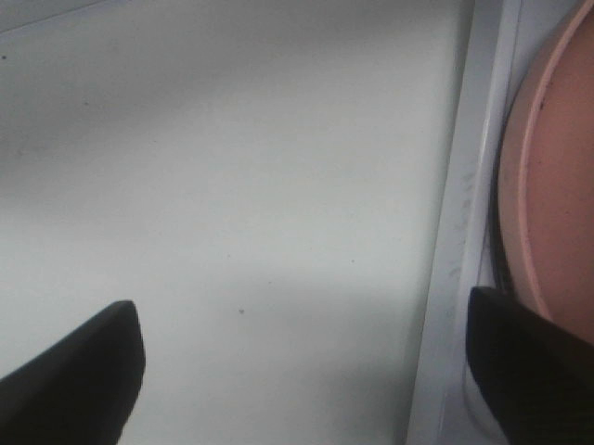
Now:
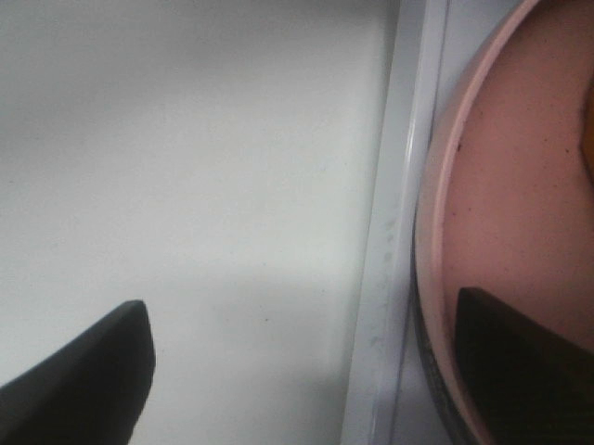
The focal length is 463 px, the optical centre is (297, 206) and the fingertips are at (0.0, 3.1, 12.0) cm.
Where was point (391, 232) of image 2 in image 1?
[470, 183]
